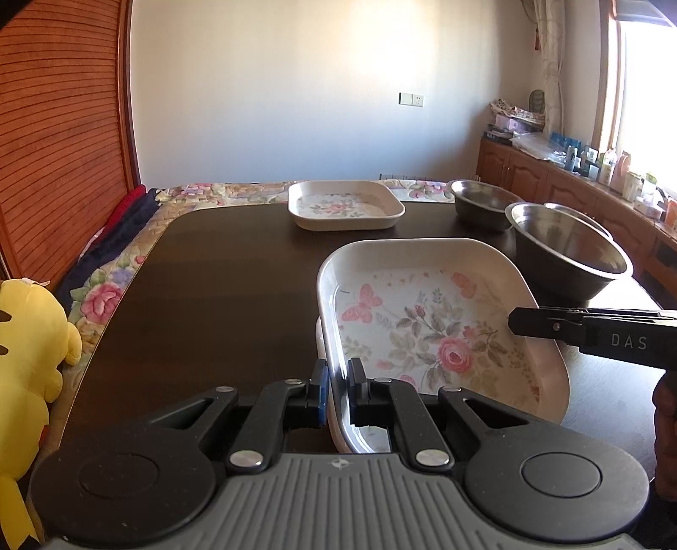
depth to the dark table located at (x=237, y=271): 12 inches
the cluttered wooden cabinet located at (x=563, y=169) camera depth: 52 inches
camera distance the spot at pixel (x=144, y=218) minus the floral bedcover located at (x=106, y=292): 14 inches
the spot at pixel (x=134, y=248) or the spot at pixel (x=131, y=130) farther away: the spot at pixel (x=131, y=130)
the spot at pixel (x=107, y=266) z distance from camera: 25 inches
